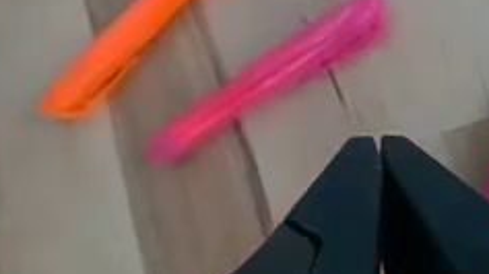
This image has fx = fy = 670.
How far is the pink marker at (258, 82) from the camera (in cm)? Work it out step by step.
Real size ≈ 8.7 cm
Endpoints: (149, 147), (387, 7)
Apparent size = √((387 − 149)² + (147 − 7)²) = 276 px
Distance from the camera = focal length × real size ÷ apparent size = 670 × 8.7 ÷ 276 = 21.1 cm
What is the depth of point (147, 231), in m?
0.208
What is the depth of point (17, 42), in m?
0.235
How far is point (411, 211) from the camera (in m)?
0.080
